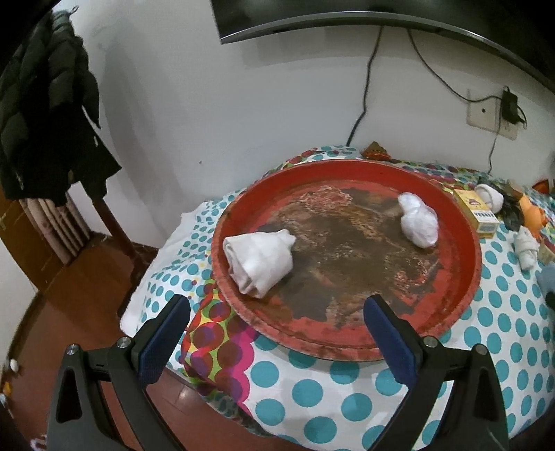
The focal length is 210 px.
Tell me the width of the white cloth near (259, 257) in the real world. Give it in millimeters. 63 millimeters
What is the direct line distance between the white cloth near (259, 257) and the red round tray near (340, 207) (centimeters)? 16.7 centimeters
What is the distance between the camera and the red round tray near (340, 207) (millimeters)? 307 millimeters
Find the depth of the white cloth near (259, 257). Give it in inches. 7.8 inches
